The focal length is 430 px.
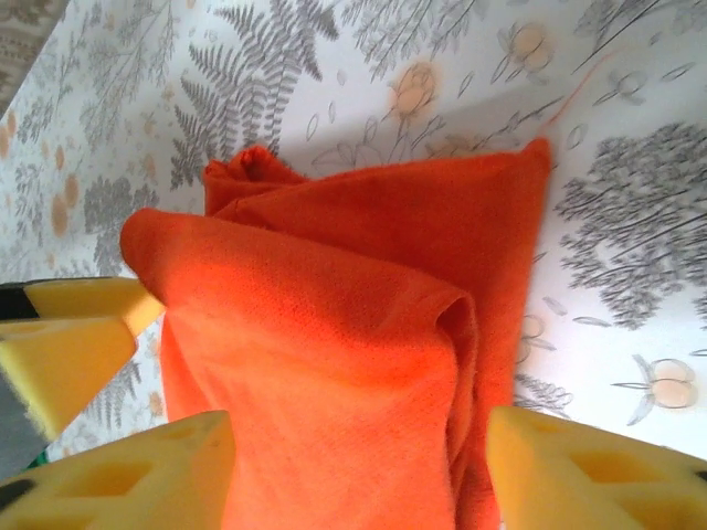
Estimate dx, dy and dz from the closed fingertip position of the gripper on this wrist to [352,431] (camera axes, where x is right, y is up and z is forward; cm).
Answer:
(-0.3, -2.6, 6.7)

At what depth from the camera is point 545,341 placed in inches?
5.86

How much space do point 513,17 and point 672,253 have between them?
93 millimetres

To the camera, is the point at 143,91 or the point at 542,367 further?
the point at 143,91

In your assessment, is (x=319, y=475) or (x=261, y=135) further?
(x=261, y=135)

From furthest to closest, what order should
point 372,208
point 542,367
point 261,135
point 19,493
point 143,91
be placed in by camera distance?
1. point 143,91
2. point 261,135
3. point 372,208
4. point 542,367
5. point 19,493

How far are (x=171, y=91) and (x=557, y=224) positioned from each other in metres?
0.25

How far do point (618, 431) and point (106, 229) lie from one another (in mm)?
366

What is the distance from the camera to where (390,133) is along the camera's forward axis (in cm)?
18.0

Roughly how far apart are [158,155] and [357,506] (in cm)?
24.9

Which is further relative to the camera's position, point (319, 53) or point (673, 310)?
point (319, 53)

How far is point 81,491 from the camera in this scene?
0.211 ft

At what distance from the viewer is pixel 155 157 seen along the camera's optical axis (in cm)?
29.5

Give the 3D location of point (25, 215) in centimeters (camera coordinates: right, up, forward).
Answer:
(-36.2, 5.3, 46.7)

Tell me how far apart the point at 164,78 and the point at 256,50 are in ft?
0.30

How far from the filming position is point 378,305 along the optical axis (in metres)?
0.14

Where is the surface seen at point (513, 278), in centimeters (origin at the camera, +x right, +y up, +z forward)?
(5.4, -0.5, 14.9)

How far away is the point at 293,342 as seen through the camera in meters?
0.15

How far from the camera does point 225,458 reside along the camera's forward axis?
8.7cm

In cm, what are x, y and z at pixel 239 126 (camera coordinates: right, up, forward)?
(-6.5, 7.7, 23.8)

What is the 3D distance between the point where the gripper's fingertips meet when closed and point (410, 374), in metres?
0.05

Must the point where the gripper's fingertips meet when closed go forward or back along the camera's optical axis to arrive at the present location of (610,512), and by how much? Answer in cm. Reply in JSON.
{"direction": "back", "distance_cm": 3.9}

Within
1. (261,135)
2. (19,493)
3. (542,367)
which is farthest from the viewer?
(261,135)

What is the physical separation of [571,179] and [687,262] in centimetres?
4.1

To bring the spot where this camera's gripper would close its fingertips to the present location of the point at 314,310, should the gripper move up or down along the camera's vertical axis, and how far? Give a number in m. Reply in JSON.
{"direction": "up", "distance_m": 0.020}

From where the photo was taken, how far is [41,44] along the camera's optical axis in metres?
0.43

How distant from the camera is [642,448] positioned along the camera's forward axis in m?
0.07
